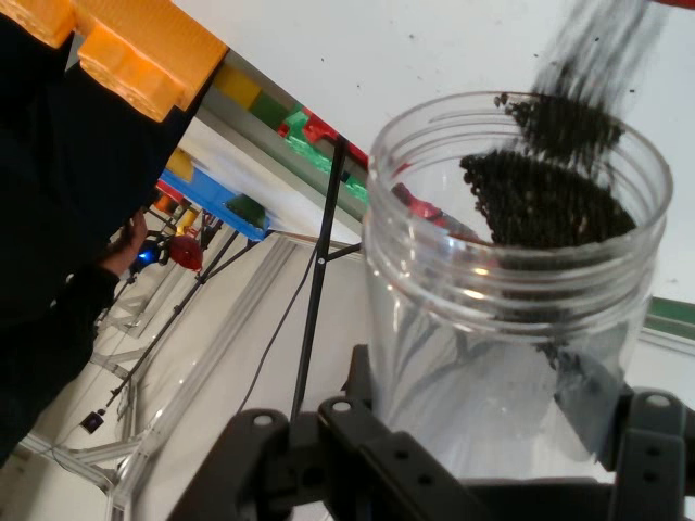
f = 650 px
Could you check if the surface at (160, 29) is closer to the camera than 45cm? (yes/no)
No
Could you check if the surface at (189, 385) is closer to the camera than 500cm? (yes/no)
Yes
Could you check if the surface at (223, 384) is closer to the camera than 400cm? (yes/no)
Yes
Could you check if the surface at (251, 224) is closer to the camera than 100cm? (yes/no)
No
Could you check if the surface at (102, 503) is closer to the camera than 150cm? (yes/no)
No
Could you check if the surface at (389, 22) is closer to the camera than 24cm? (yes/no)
No
